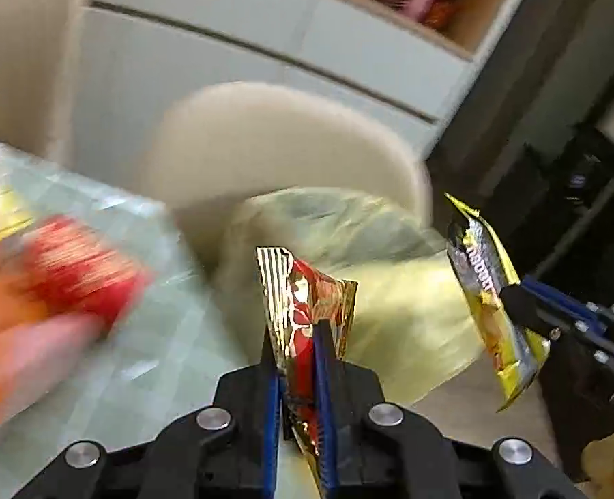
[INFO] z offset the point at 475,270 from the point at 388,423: 0.120 m
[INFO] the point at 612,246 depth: 1.574 m
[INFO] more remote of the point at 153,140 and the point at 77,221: the point at 153,140
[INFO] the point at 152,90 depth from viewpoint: 0.970 m
